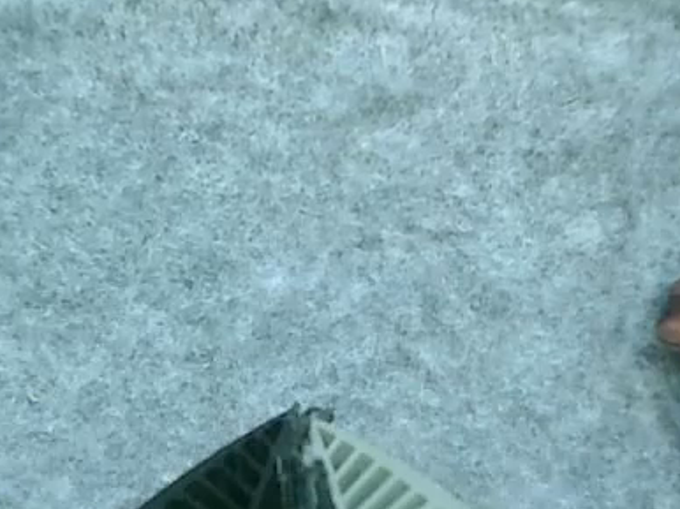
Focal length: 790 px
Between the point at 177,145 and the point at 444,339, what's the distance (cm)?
5.9 centimetres

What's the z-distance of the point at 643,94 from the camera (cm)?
13.7 centimetres

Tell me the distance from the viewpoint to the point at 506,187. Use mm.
140 millimetres

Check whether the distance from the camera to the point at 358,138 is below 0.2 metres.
Yes

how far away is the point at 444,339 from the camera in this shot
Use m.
0.144 metres

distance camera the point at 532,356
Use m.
0.144 metres

